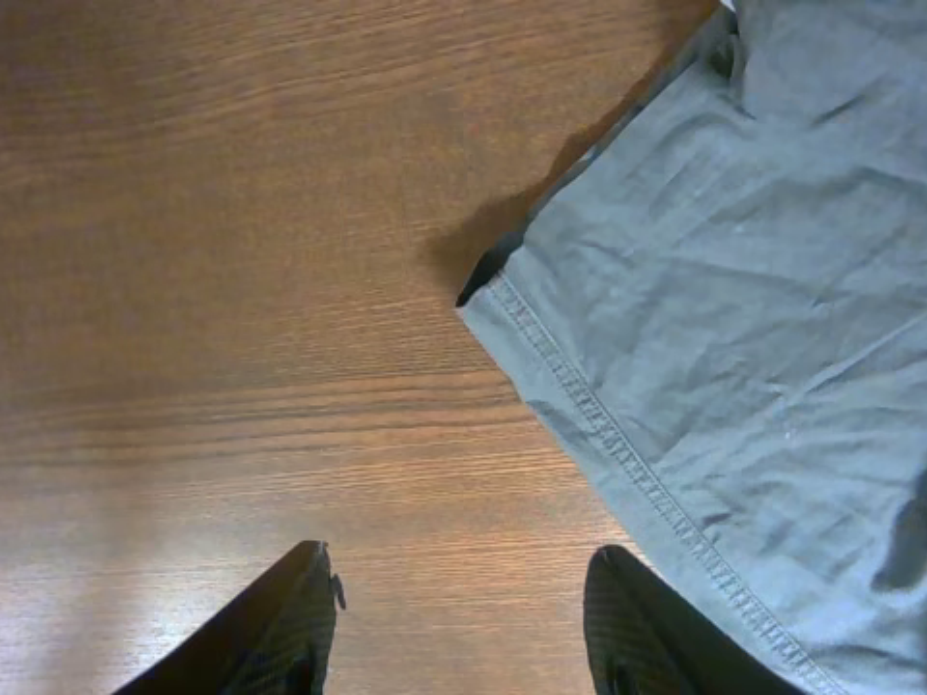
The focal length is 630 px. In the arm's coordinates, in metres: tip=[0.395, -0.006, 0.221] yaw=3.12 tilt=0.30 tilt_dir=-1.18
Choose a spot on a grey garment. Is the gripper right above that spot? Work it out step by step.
Grey garment: pixel (775, 315)
Spot straight below the gripper: (513, 351)
Gap right in the picture ≈ 0.122 m
Gap up in the picture ≈ 0.018 m
Picture right, in the arm's axes = (cos(yaw), sin(yaw)) = (cos(3.12), sin(3.12)) = (-1.000, 0.022)
Picture up, in the arm's axes = (-sin(yaw), cos(yaw)) = (-0.022, -1.000)
Move = gap right · picture right + gap up · picture up = 0.122 · (-1.000, 0.022) + 0.018 · (-0.022, -1.000) = (-0.122, -0.015) m
New position = tip + move = (0.395, -0.006) + (-0.122, -0.015) = (0.273, -0.021) m
Length of the move = √((-0.122)² + (-0.015)²) = 0.123 m
Lined up (within 0.02 m)? 0.123 ≥ 0.02, so no
